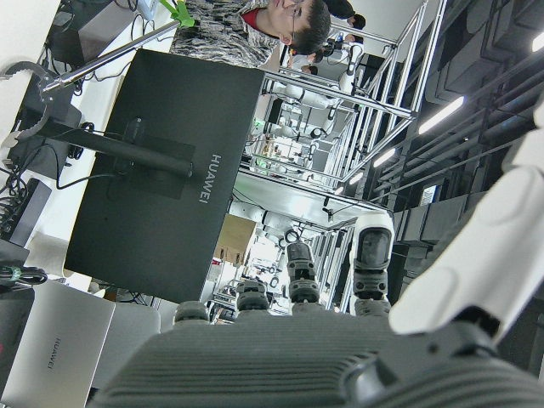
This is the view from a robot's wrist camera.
how far away is the dark monitor @ (161, 187) from the camera in this shot
A: 34 inches B: 145 inches C: 70 inches D: 302 inches
A
how far away is the surface at (45, 275) from the camera in this shot
A: 19 inches B: 32 inches
B
how far away is the surface at (450, 294) from the camera in this shot
A: 4 inches B: 25 inches C: 7 inches D: 13 inches
A
how far away is the surface at (55, 102) from the camera in this shot
A: 30 inches B: 55 inches C: 9 inches D: 17 inches
A
how far away is the surface at (326, 335) from the camera in this shot
A: 17 inches B: 8 inches C: 2 inches D: 4 inches
D
how far away is the surface at (83, 325) from the camera in this shot
A: 21 inches B: 36 inches C: 12 inches
B
